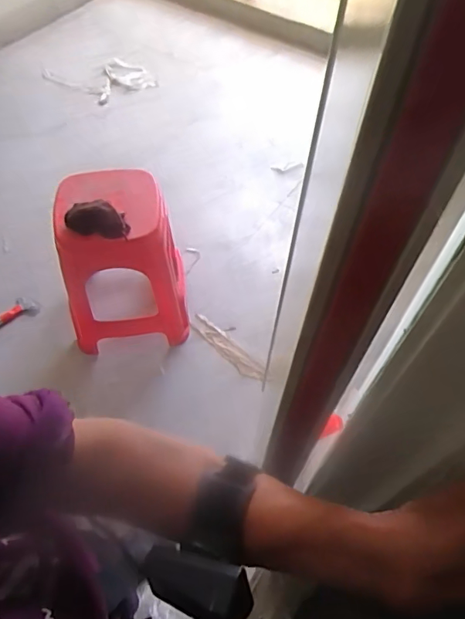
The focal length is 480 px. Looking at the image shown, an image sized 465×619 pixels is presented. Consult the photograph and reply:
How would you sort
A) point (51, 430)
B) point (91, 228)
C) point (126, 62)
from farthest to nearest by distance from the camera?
point (126, 62)
point (91, 228)
point (51, 430)

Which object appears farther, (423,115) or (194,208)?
(194,208)

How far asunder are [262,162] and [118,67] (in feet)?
2.74

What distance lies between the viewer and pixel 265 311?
154.2 cm

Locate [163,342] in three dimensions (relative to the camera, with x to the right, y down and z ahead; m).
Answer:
(-0.216, 0.103, 1.508)

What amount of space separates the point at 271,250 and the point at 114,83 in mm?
1124

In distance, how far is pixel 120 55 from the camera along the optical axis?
2308mm

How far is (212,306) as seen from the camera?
64.07 inches

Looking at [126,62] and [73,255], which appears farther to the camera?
[126,62]

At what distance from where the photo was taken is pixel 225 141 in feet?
6.69

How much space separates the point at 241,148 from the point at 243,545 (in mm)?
1880

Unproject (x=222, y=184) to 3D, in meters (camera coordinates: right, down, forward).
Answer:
(-0.041, -0.486, 1.877)

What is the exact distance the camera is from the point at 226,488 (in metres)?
0.32

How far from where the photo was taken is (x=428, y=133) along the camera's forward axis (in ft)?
0.66

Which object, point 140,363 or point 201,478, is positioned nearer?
point 201,478

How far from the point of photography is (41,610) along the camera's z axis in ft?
0.95

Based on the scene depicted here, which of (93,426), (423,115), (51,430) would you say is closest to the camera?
(423,115)

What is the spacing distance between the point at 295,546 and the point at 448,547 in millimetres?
87

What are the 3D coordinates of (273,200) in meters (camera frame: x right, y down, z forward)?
(0.159, -0.420, 1.856)

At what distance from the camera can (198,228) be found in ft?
5.78

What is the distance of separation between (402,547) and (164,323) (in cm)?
118.5

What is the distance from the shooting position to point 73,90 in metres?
2.18

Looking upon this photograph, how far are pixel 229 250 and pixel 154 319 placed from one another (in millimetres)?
448
